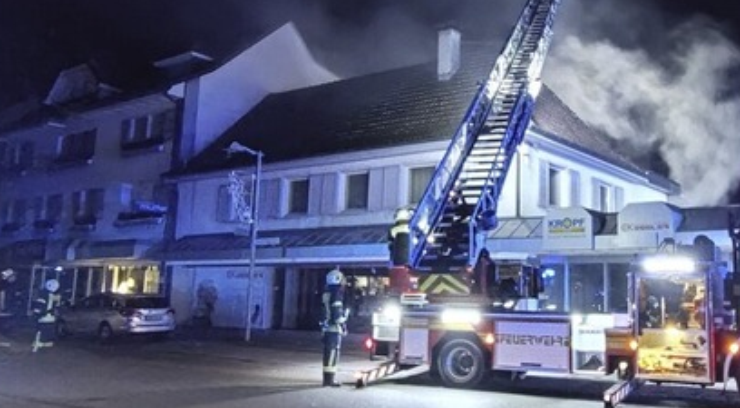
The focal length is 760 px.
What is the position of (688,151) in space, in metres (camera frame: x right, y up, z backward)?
(11.85, 1.95, -29.81)

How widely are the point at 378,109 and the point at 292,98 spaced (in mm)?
6037

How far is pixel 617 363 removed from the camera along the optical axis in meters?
11.9

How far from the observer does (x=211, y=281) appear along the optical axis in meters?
27.2

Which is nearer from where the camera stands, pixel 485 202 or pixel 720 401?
pixel 720 401

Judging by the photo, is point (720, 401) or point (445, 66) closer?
point (720, 401)

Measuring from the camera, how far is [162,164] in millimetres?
29720

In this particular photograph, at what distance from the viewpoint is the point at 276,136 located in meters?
27.9

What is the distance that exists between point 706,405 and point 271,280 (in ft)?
54.0

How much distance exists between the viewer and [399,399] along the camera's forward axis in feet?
36.5

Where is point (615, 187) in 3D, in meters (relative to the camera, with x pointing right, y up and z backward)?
(8.56, 0.56, -27.61)

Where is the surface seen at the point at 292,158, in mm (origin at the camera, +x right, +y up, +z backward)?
(-2620, 1531, -25428)

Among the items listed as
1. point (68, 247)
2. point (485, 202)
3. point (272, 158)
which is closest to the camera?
point (485, 202)

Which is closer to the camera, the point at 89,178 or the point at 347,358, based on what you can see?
the point at 347,358

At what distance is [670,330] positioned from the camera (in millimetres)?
11640

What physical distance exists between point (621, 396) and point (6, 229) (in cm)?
3326

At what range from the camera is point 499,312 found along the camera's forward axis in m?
12.7

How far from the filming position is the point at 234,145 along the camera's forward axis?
23303mm

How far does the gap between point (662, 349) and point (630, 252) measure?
335 inches

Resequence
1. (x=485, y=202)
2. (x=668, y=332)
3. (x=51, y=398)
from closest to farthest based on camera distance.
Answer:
(x=51, y=398), (x=668, y=332), (x=485, y=202)

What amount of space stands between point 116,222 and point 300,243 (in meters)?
10.5

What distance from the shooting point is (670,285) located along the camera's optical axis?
1178cm

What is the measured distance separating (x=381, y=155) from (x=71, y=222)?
1691 cm
